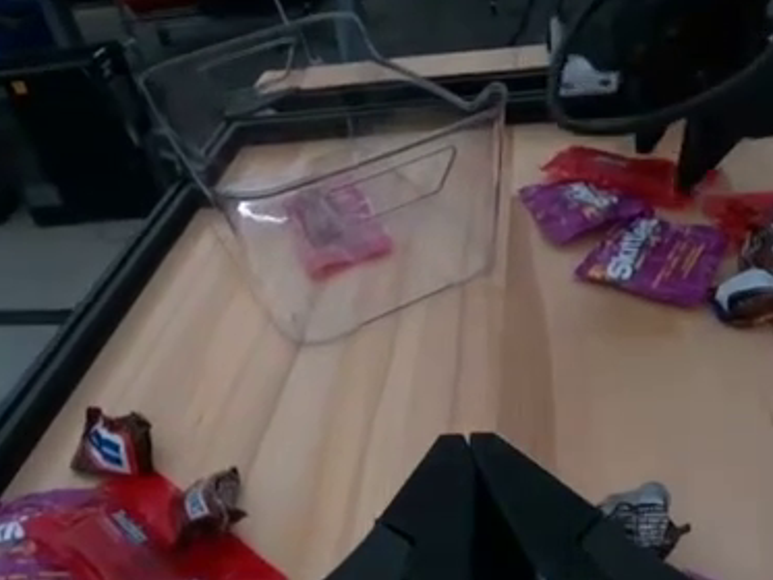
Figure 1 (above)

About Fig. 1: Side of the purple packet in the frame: right.
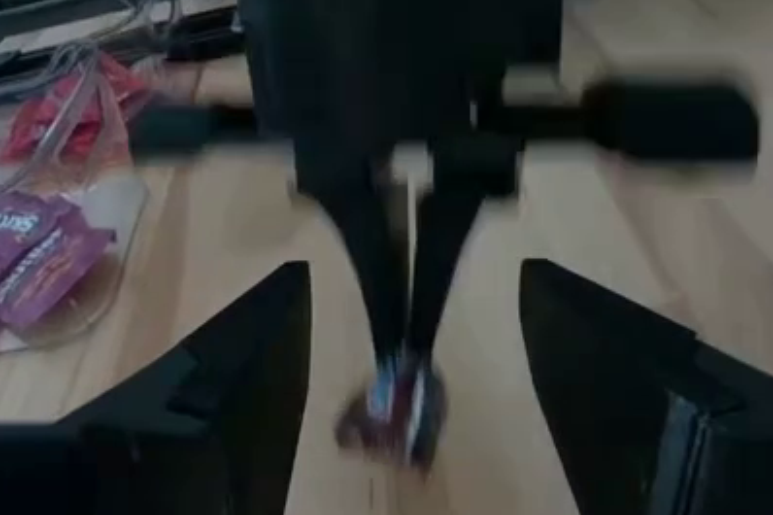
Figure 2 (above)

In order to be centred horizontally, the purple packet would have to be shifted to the right.
